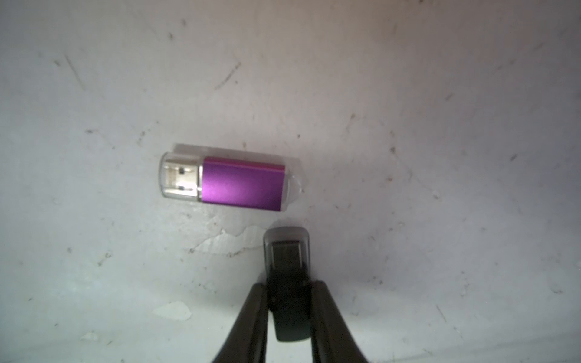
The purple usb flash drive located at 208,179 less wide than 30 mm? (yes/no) yes
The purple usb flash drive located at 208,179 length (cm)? 4.9 cm
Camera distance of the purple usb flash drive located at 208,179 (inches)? 3.0 in
